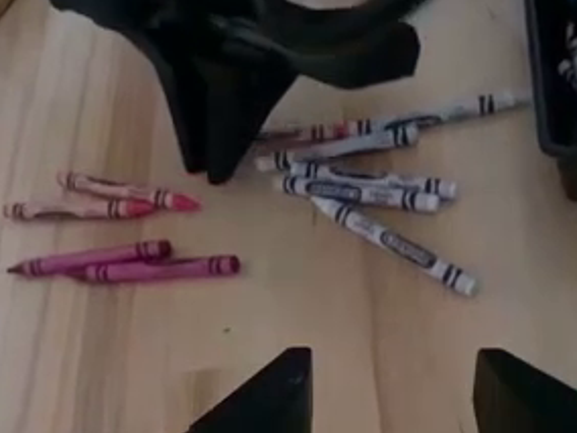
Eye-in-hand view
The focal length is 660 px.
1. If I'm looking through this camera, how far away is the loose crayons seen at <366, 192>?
30.7 cm.
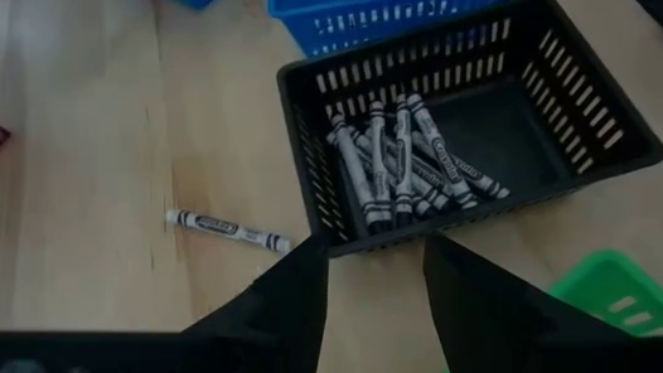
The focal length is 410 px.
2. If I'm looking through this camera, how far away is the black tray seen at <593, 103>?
19.8 cm.
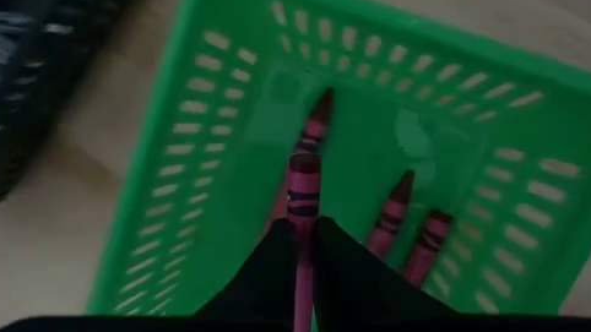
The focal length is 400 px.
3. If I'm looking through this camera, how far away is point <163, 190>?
12.7 cm.
